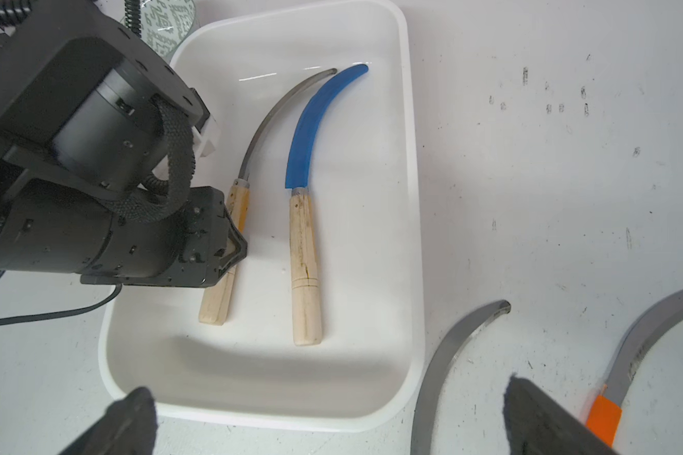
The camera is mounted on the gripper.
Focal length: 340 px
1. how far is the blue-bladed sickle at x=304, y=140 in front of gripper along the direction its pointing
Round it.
I'd say 29 cm.
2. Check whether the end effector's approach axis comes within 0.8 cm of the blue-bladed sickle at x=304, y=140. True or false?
false
